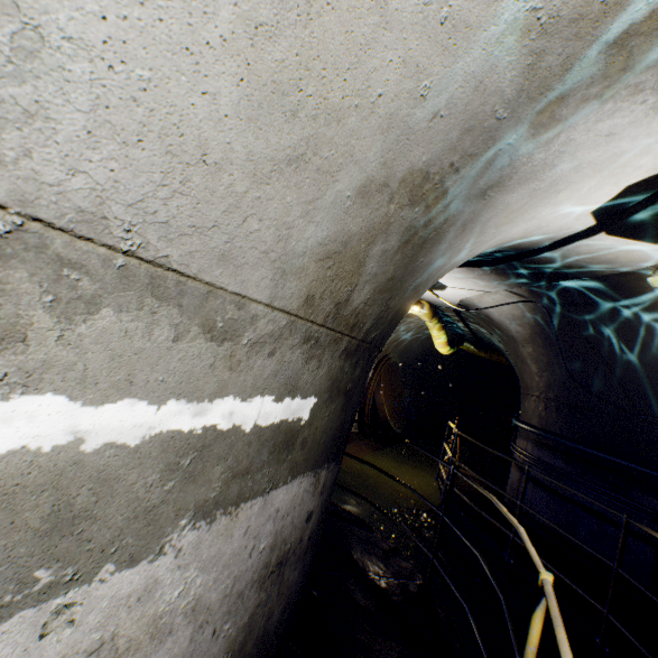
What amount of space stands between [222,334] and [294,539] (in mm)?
1707

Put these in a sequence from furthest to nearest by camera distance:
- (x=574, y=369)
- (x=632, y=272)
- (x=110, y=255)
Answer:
(x=574, y=369) → (x=632, y=272) → (x=110, y=255)

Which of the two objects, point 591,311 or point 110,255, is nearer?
point 110,255

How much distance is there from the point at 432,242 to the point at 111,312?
5.93 ft

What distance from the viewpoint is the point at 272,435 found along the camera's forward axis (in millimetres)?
1758

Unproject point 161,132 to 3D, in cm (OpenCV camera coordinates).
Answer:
(-38, -45, 83)

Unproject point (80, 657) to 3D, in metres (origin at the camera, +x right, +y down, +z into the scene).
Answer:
(-0.77, 1.02, 1.12)

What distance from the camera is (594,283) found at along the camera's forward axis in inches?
177

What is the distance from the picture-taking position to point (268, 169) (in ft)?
3.52

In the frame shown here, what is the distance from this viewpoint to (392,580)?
3.67 metres

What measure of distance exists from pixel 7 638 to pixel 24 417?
0.61 meters

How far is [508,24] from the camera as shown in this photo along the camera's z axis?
1.16m

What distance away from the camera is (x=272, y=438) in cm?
177

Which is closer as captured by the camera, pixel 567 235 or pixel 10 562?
pixel 10 562

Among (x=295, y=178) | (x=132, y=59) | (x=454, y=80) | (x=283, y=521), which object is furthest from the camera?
(x=283, y=521)

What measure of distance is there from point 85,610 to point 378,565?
350 cm

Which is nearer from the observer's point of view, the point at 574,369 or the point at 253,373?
the point at 253,373

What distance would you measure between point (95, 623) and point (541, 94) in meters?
2.57

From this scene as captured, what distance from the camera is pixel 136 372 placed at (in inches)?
40.8

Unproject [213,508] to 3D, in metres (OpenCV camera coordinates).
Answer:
(-0.48, 0.74, 1.49)

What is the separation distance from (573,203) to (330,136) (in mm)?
2421

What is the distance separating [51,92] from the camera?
66 centimetres

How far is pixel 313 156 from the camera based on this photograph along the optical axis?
1153 millimetres
